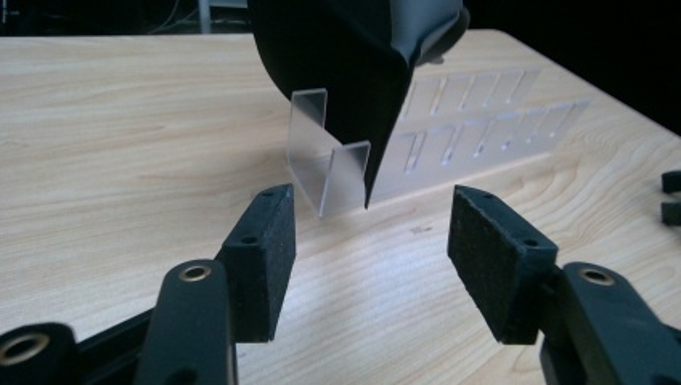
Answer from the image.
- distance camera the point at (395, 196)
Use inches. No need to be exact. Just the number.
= 14
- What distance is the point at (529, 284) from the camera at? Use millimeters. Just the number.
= 74
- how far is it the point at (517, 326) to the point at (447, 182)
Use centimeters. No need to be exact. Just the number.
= 33
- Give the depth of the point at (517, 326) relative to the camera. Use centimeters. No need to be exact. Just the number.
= 8
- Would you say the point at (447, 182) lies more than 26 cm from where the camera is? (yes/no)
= Yes.
